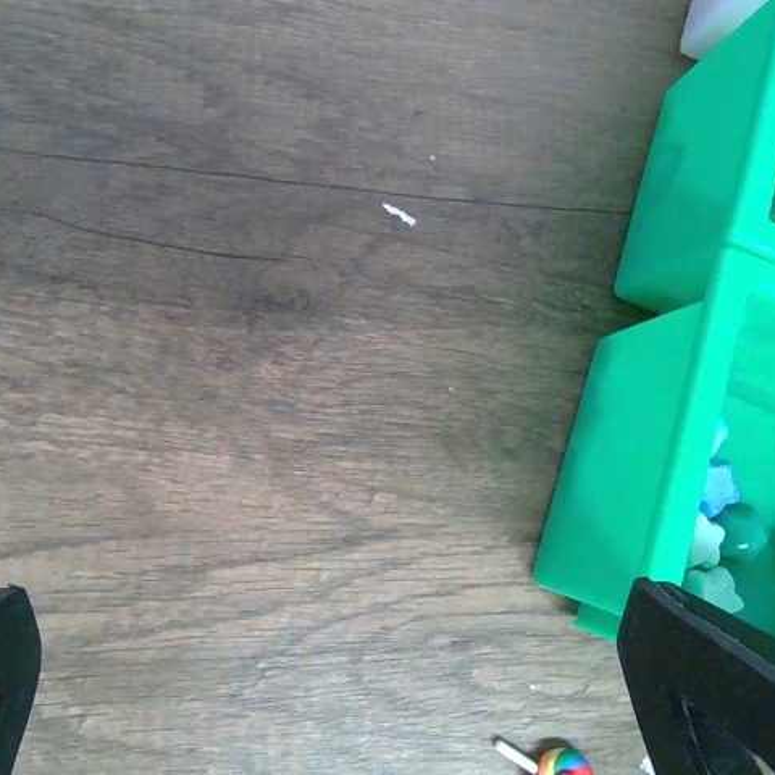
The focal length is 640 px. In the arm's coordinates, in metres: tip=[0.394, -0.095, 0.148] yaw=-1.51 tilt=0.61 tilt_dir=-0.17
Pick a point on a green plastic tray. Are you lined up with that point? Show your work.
Green plastic tray: pixel (766, 81)
Where the gripper would land if it went straight down: (270, 547)
Gap right in the picture ~ 0.148 m
Gap up in the picture ~ 0.144 m
Picture right, in the arm's axes = (cos(yaw), sin(yaw)) = (cos(-1.51), sin(-1.51)) = (0.061, -0.998)
Picture up, in the arm's axes = (-sin(yaw), cos(yaw)) = (0.998, 0.061)
Move = gap right * picture right + gap up * picture up = 0.148 * (0.061, -0.998) + 0.144 * (0.998, 0.061) = (0.153, -0.139) m
New position = tip + move = (0.394, -0.095) + (0.153, -0.139) = (0.547, -0.234) m
Distance to move = sqrt(0.153**2 + (-0.139)**2) = 0.207 m
Lined up (within 0.02 m)? 0.207 >= 0.02, so no
